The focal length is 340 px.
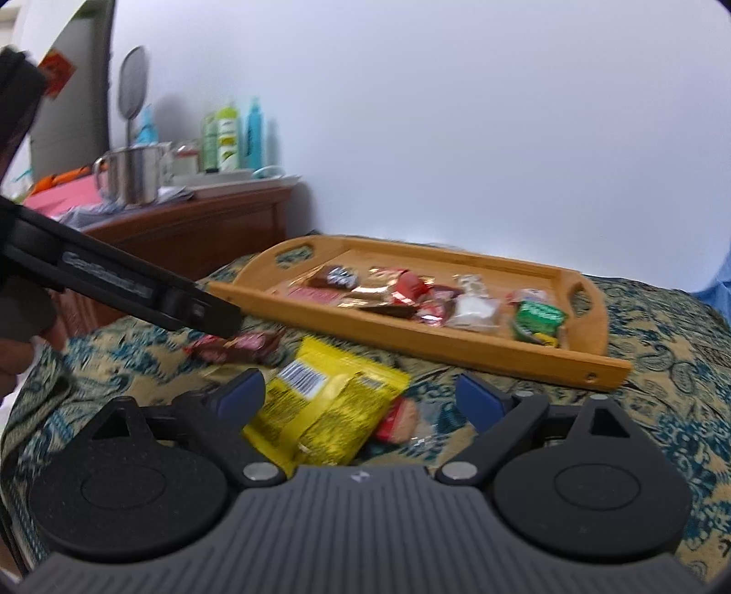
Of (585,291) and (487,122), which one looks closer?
(585,291)

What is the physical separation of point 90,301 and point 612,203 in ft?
2.787

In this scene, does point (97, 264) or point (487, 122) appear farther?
point (487, 122)

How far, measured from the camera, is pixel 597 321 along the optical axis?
0.233 meters

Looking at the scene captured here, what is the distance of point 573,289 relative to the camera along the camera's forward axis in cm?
32.8

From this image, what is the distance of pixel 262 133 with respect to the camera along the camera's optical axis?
69.9cm

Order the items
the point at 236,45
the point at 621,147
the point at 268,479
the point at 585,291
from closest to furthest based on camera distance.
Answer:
the point at 268,479 → the point at 585,291 → the point at 621,147 → the point at 236,45

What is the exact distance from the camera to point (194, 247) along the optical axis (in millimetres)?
487

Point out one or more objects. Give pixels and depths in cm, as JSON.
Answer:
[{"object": "yellow bag", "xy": [329, 411], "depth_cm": 17.1}]

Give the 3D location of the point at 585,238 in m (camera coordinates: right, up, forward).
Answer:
(0.422, 0.099, 0.539)

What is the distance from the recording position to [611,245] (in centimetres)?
51.9

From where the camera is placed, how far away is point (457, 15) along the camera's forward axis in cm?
48.7

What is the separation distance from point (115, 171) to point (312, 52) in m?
0.510

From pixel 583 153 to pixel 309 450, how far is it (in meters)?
0.639

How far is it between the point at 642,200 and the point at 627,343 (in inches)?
16.00

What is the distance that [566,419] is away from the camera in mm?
76

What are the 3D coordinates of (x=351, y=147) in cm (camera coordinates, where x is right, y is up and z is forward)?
(-2.3, 30.3, 67.8)

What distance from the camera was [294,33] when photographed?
0.628 meters
